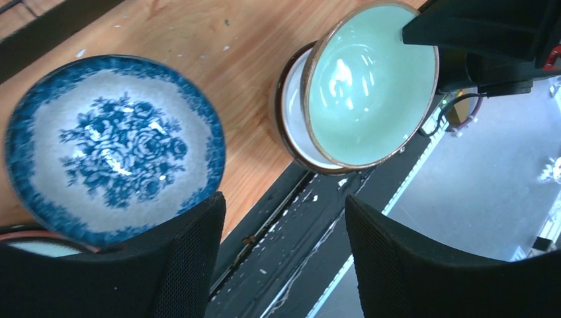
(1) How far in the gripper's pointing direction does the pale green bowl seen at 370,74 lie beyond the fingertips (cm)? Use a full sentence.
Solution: Moving straight along its axis, the tool tip reaches the level of the pale green bowl seen at 370,74 after 12.8cm.
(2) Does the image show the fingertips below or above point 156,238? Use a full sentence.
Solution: The fingertips appear above point 156,238 in the image.
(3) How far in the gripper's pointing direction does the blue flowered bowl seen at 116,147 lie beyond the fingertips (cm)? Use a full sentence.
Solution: Moving straight along its axis, the tool tip reaches the level of the blue flowered bowl seen at 116,147 after 5.9cm.
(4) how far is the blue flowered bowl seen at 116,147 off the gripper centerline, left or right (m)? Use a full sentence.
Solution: To line the gripper up with the blue flowered bowl seen at 116,147, it needs to move 0.126m to the left.
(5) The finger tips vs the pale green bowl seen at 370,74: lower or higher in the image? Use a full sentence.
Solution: The finger tips are lower in the image.
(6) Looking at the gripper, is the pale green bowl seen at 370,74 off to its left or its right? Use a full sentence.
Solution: Horizontally, the pale green bowl seen at 370,74 is offset from the gripper to the right.
